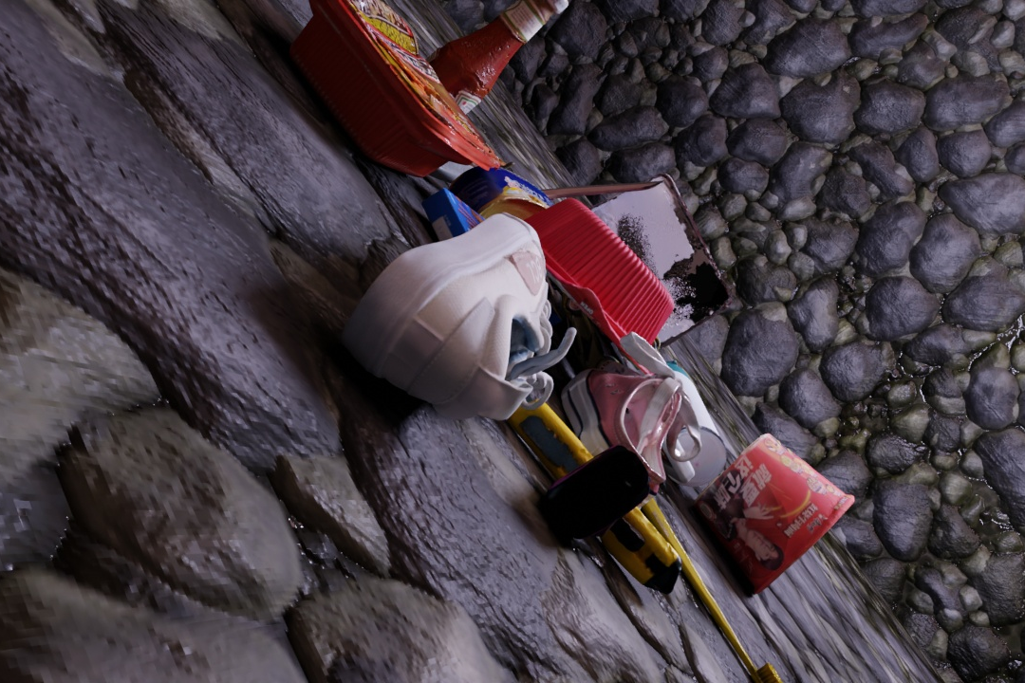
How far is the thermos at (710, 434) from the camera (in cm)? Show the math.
Edge pixels: (680, 367), (683, 485)
Real size across the view ≈ 13.4 cm
Apparent size = √((683 - 680)² + (485 - 367)²) = 118 px
Focal length ≈ 870 px
Distance from the camera = focal length · real size / apparent size = 870 · 13.4 / 118 = 98.8 cm
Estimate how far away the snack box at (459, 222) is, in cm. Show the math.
Edge pixels: (423, 209), (559, 318)
Real size across the view ≈ 15.0 cm
Apparent size = √((559 - 423)² + (318 - 209)²) = 174 px
Distance from the camera = focal length · real size / apparent size = 870 · 15.0 / 174 = 75.0 cm
